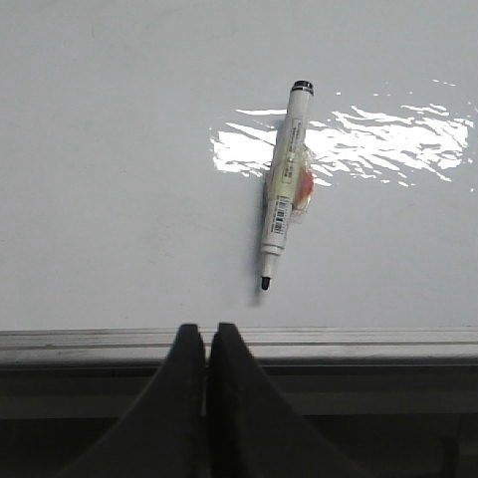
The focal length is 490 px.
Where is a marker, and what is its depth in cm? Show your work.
Position in the image: (284, 189)
Opposite edges: (261, 271), (308, 81)
Size in pixels = sqrt((308 - 261)^2 + (271 - 81)^2) = 196 px
Actual size: about 12.6 cm
Distance = focal length * actual size / size in pixels = 490 * 12.6 / 196 = 31.5 cm
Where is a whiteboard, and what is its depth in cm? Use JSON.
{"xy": [37, 169], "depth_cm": 32.0}
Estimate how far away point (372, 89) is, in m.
0.35
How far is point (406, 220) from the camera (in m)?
0.32
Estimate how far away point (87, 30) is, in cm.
35.8
